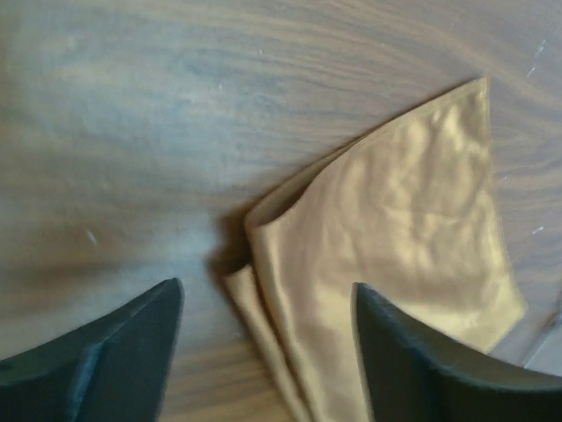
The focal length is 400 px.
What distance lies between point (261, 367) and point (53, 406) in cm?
18.5

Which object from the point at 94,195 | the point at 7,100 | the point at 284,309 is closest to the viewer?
the point at 7,100

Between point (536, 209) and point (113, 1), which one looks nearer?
point (113, 1)

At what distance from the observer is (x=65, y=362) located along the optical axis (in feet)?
0.242

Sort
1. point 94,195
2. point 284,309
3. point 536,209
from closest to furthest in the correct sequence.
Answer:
point 94,195, point 284,309, point 536,209

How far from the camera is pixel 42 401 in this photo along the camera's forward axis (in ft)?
0.205

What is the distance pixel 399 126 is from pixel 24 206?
0.218m

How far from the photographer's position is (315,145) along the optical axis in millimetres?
231

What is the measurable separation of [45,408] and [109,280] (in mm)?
124

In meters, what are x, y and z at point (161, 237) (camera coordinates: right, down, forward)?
(-0.057, 0.013, 0.190)

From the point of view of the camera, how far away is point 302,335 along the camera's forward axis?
25.2 cm

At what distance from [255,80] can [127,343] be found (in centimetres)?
14.8

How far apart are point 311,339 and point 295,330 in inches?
0.67

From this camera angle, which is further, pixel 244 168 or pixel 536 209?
pixel 536 209

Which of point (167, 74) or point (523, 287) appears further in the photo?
point (523, 287)

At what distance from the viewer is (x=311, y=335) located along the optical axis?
0.840 feet

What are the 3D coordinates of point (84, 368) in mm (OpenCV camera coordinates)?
(-38, 31, 75)

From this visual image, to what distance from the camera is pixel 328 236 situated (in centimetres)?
24.7

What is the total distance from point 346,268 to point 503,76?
0.704ft

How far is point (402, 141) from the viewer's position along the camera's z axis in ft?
0.886

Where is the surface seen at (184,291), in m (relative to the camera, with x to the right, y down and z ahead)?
(-0.049, 0.041, 0.202)

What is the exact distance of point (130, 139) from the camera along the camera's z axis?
0.574 ft

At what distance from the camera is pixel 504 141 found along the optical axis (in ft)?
1.128
